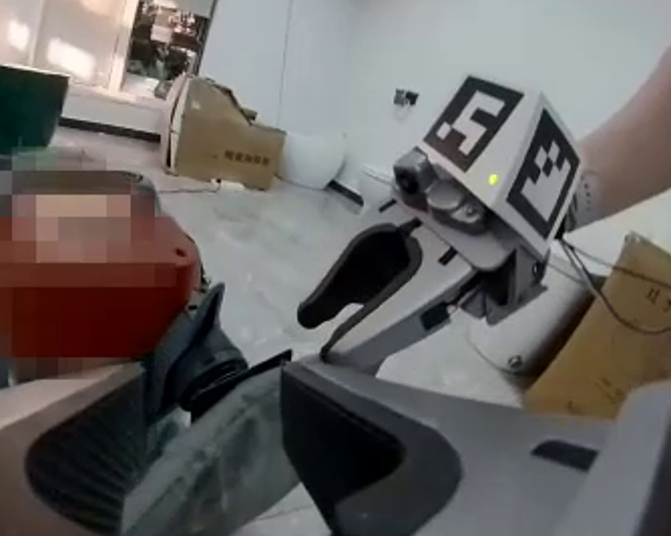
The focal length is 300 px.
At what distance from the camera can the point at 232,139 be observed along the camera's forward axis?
183.1cm

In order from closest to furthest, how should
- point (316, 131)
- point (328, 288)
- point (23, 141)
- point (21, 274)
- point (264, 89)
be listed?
1. point (21, 274)
2. point (328, 288)
3. point (23, 141)
4. point (264, 89)
5. point (316, 131)

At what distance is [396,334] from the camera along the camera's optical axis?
19.0 centimetres

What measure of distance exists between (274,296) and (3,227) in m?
0.93

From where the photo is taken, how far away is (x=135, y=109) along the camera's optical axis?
2.17m

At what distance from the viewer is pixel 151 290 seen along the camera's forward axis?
17.2 cm

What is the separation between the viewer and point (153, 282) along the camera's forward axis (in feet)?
0.56

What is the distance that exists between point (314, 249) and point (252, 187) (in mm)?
897

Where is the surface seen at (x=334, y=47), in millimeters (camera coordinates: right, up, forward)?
(153, 2364, 2891)

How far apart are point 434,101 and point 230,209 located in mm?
1888

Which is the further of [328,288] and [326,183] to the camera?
[326,183]

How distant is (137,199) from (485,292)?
10.25 inches

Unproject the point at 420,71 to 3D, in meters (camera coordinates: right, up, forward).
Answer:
(0.836, 1.615, 2.399)

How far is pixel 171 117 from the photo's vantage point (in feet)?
5.04

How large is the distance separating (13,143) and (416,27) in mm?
3303

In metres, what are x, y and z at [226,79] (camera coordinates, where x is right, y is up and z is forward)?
(-0.979, 1.900, 2.536)

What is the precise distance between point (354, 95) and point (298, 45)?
80.0 cm

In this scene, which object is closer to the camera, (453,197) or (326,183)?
(453,197)

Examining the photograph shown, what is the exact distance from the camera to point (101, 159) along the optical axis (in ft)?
4.72

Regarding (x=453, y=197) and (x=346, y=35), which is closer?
(x=453, y=197)

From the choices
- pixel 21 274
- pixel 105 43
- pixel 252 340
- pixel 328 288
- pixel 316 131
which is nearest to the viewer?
pixel 21 274

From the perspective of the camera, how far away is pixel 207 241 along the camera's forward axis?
1.16 metres

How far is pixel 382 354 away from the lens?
19.5 cm
